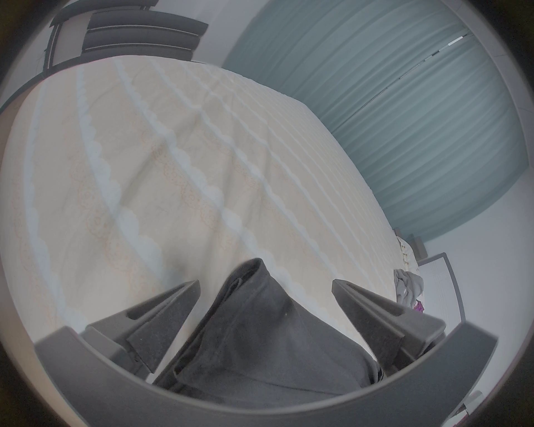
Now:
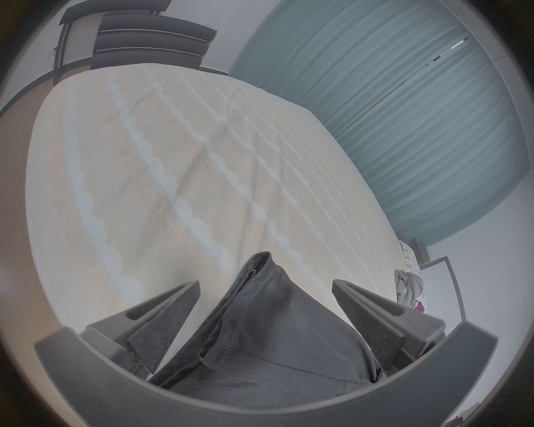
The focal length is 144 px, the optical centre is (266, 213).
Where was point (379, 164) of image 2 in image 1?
[376, 159]
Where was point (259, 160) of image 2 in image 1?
[238, 154]
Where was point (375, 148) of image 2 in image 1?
[372, 143]
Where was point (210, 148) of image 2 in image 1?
[174, 142]
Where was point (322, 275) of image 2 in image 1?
[315, 291]
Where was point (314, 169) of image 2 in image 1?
[308, 165]
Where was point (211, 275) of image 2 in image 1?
hidden
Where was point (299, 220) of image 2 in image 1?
[288, 226]
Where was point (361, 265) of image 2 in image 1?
[361, 272]
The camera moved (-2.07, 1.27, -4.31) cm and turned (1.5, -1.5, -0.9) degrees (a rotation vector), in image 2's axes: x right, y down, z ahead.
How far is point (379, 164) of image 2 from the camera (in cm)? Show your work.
In image 1: (376, 159)
Lens distortion: too large to triangulate
Depth by eye ≈ 116.8 cm
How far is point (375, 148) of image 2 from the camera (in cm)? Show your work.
In image 1: (372, 143)
Lens distortion: too large to triangulate
Depth by eye ≈ 112.4 cm
